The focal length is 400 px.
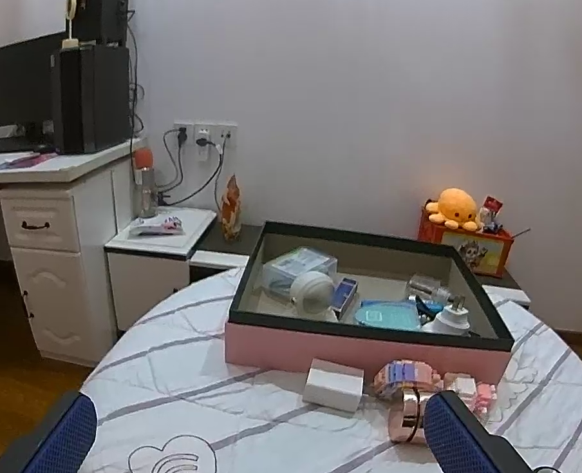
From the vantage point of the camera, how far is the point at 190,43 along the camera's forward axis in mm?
1331

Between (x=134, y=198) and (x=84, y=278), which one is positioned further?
(x=134, y=198)

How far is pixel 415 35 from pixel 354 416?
1373 millimetres

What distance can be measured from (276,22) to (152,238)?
2.915ft

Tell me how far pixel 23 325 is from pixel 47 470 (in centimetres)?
175.5

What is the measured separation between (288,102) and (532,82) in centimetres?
97.9

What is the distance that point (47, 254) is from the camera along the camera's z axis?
1071 millimetres

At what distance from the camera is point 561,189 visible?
141.7cm

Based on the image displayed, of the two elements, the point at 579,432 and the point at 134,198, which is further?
the point at 134,198

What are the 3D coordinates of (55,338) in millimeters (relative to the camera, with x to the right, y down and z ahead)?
(-838, 350, 1204)

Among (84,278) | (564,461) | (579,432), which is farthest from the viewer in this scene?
(84,278)

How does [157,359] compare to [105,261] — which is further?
[105,261]

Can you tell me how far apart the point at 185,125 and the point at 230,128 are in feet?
0.581

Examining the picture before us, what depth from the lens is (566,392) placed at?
34.0cm

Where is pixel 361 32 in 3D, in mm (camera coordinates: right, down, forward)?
(264, -737, 1286)

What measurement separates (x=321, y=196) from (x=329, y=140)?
21.7 cm

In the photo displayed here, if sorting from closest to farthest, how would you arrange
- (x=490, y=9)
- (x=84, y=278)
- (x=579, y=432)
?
(x=579, y=432) → (x=84, y=278) → (x=490, y=9)

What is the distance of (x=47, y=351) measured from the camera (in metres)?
1.232

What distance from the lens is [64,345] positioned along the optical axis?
121.4 centimetres

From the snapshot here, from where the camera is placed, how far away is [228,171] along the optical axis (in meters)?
1.501

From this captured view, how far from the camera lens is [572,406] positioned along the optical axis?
31.8 centimetres

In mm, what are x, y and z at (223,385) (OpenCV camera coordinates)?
(-59, 130, 328)

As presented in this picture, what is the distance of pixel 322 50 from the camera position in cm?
132.2
